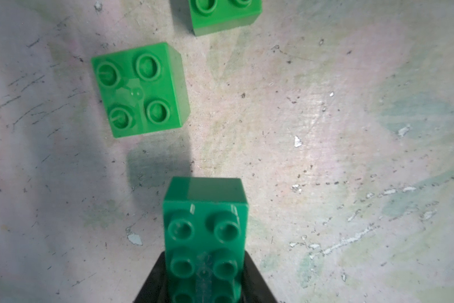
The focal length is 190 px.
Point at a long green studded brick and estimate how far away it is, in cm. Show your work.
Location: (205, 204)
Opposite edges: (164, 240), (245, 240)
Size in pixels = 245 - 164 = 81 px
Actual size ≈ 3.1 cm
Depth = focal length · actual size / size in pixels = 190 · 3.1 / 81 = 7.3 cm
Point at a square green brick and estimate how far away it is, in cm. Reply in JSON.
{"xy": [141, 81], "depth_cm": 7.4}
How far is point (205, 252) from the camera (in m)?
0.074
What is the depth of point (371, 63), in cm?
10.2
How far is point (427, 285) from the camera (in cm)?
15.0
